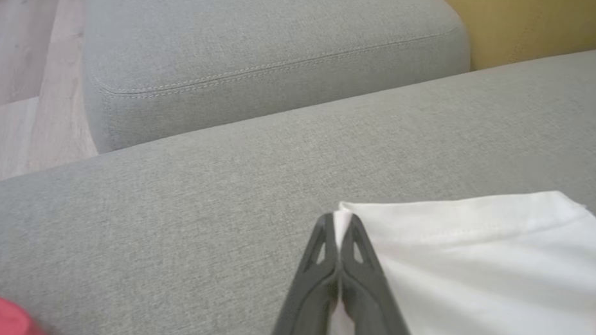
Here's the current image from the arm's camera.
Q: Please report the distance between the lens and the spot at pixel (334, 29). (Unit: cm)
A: 42.0cm
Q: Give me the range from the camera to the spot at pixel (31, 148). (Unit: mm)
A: 820mm
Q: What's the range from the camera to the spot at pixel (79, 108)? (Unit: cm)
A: 90.9cm
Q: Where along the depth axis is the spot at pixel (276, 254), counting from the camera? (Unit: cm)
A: 17.6cm
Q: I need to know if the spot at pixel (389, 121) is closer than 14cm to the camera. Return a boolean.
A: false
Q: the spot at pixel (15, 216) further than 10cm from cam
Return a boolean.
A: true
